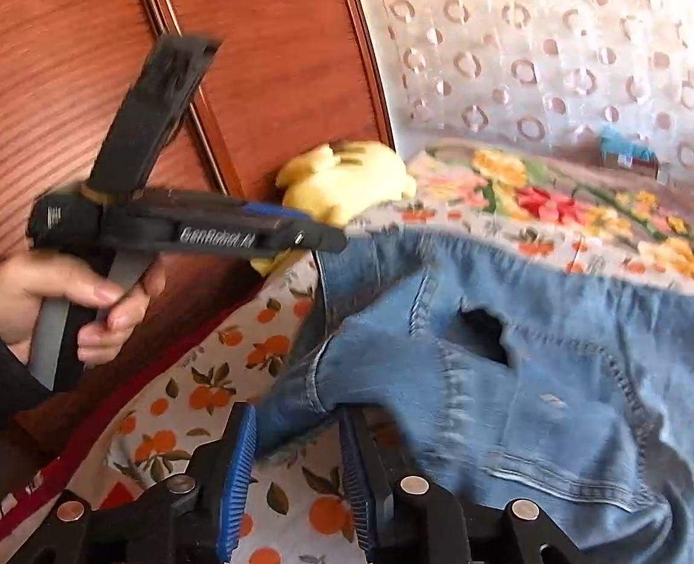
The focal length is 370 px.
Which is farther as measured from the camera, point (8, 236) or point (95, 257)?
point (8, 236)

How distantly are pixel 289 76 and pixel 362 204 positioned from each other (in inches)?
17.00

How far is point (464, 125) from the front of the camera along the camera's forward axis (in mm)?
1887

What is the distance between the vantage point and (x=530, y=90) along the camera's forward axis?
155.2cm

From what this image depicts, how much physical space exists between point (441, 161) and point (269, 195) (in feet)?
2.060

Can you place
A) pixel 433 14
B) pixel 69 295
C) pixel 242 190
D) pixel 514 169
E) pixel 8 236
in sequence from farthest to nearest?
pixel 433 14 > pixel 514 169 > pixel 242 190 > pixel 8 236 > pixel 69 295

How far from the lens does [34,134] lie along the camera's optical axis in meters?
0.470

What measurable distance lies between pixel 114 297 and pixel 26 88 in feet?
2.118

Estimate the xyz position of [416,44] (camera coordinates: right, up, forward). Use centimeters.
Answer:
(41.5, 128.4, 173.3)

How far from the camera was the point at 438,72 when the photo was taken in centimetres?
177.6

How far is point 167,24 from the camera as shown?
1.980ft

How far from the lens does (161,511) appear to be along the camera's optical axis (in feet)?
0.190

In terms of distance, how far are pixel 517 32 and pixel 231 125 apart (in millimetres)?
1514

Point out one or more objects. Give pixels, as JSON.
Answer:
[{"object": "pants", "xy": [541, 392]}]

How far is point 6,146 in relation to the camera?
43.0cm

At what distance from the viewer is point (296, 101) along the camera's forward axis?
981mm

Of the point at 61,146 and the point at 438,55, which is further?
the point at 438,55

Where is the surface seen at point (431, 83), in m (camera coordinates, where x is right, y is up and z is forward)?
(0.492, 1.091, 1.843)
